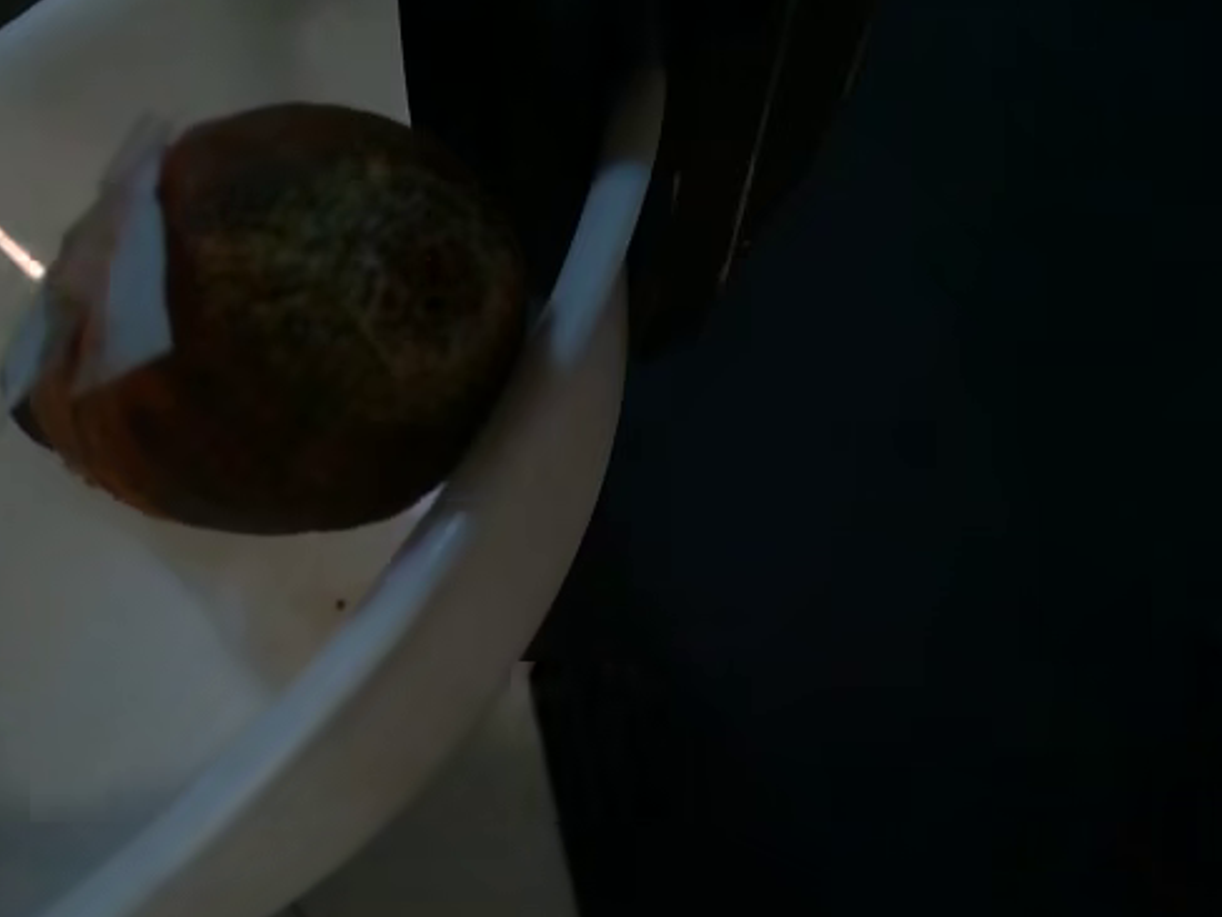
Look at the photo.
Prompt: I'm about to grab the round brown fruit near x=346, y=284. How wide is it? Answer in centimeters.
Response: 2.3 cm

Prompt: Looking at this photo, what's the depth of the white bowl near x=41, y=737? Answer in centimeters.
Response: 13.6 cm

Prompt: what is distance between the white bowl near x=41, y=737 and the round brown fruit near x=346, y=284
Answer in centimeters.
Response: 10.1 cm

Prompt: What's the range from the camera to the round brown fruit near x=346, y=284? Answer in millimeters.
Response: 65 mm

